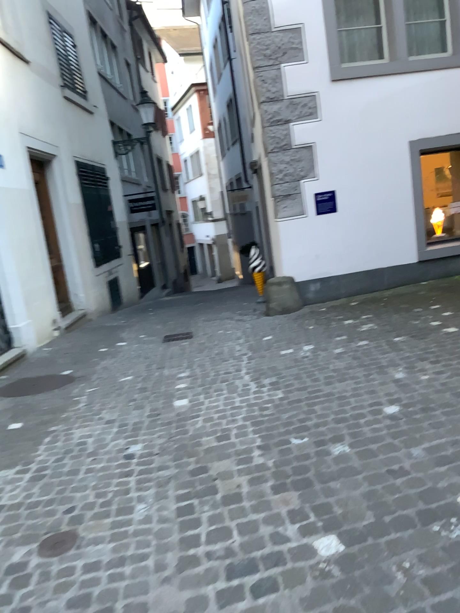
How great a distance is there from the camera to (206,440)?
9.77 ft

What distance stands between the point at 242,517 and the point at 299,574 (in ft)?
1.44

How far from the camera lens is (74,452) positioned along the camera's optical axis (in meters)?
3.09

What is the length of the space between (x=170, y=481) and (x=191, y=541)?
539 millimetres

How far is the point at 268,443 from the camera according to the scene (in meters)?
2.80

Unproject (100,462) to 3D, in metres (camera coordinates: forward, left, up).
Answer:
(2.90, 0.73, -0.92)

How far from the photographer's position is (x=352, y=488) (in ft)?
7.19

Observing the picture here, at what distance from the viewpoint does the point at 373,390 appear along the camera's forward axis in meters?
3.25

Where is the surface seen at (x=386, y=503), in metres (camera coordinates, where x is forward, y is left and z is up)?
(2.04, -0.63, -0.81)

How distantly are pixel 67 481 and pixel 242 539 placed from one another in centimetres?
117

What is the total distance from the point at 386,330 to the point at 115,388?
2.46 meters

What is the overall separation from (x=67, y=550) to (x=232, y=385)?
1.99 m

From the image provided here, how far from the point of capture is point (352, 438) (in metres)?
2.65

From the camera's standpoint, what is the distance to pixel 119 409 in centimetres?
379

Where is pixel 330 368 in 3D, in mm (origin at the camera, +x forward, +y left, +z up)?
(3859, -770, -522)

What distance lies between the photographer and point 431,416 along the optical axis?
8.81 ft

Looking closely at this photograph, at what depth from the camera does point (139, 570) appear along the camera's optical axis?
192 cm
